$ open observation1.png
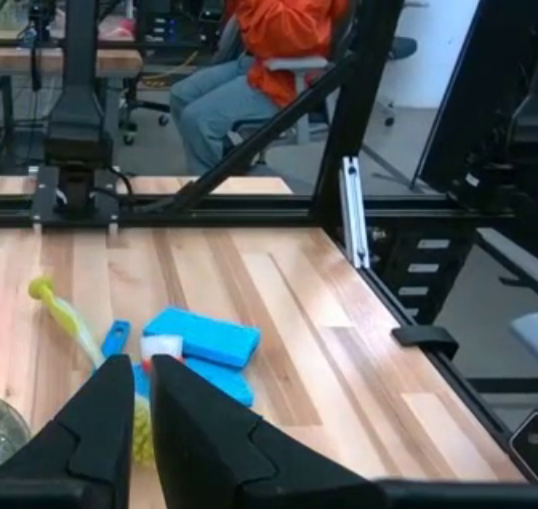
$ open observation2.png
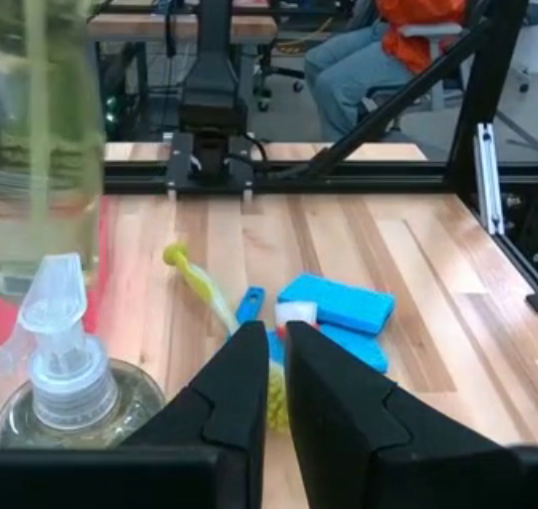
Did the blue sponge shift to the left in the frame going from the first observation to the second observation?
no
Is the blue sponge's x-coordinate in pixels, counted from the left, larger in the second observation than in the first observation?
yes
